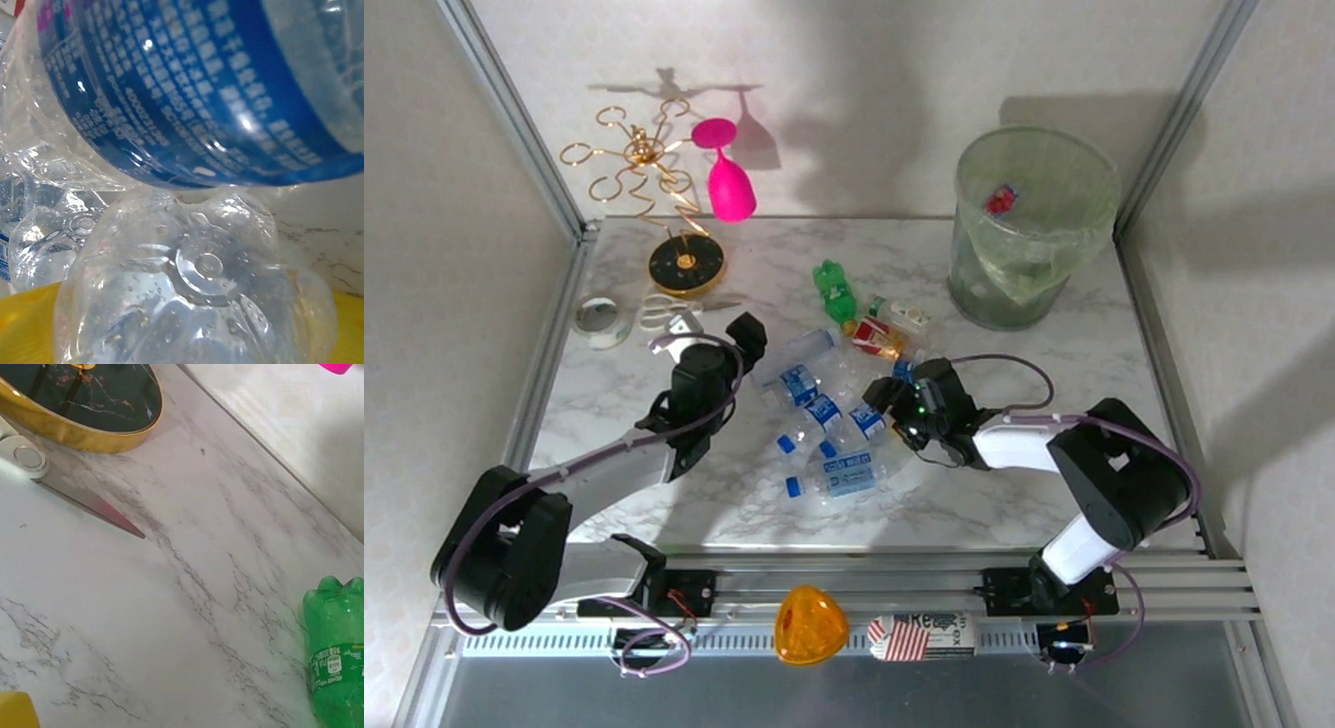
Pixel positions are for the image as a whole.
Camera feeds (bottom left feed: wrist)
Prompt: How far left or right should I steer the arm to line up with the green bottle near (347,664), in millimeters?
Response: Looks like 72 mm to the right.

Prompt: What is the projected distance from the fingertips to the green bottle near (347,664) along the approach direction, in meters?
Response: 0.173 m or so.

